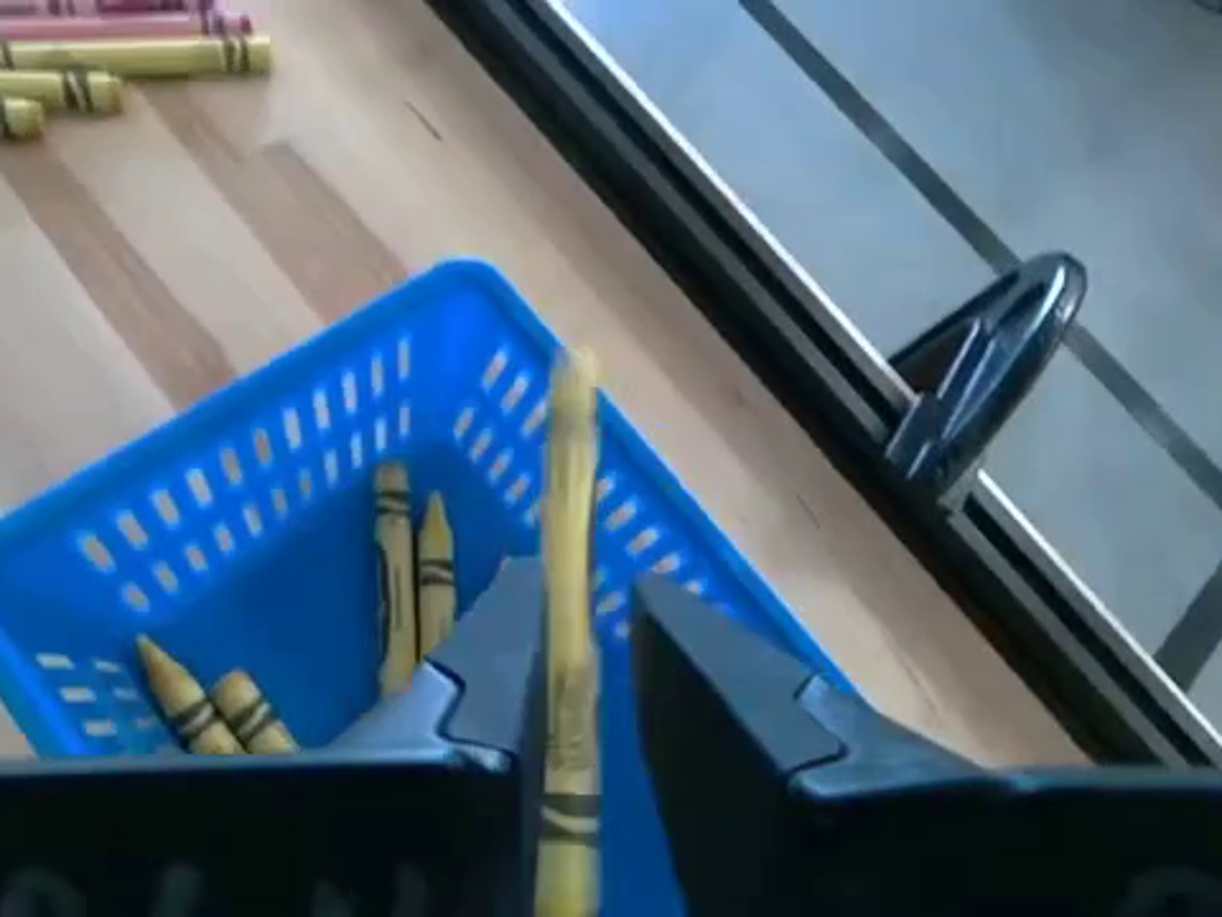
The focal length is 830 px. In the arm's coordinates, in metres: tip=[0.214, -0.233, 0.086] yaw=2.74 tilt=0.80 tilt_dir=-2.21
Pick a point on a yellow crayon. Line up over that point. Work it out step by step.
Yellow crayon: at (184, 711)
Going straight down, the gripper lands at: (477, 700)
Offset right in the picture: about -0.064 m
Offset up in the picture: about -0.006 m
Picture right, in the arm's axes = (cos(yaw), sin(yaw)) = (cos(2.74), sin(2.74)) = (-0.920, 0.391)
Picture up, in the arm's axes = (-sin(yaw), cos(yaw)) = (-0.391, -0.920)
Move = offset right * picture right + offset up * picture up = -0.064 * (-0.920, 0.391) + (-0.006) * (-0.391, -0.920) = (0.061, -0.020) m
Target = tip + move = (0.214, -0.233) + (0.061, -0.020) = (0.275, -0.253) m
Distance to move = sqrt(0.061^2 + (-0.020)^2) = 0.064 m
Lined up before moving (within 0.02 m)? 0.064 >= 0.02, so no
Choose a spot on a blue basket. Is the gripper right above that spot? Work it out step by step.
Blue basket: at (194, 543)
Going straight down, the gripper lands at: (477, 700)
Offset right in the picture: about -0.064 m
Offset up in the picture: about 0.025 m
Picture right, in the arm's axes = (cos(yaw), sin(yaw)) = (cos(2.74), sin(2.74)) = (-0.920, 0.391)
Picture up, in the arm's axes = (-sin(yaw), cos(yaw)) = (-0.391, -0.920)
Move = offset right * picture right + offset up * picture up = -0.064 * (-0.920, 0.391) + 0.025 * (-0.391, -0.920) = (0.049, -0.048) m
Target = tip + move = (0.214, -0.233) + (0.049, -0.048) = (0.263, -0.281) m
Distance to move = sqrt(0.049^2 + (-0.048)^2) = 0.069 m
Lined up (within 0.02 m)? 0.069 >= 0.02, so no
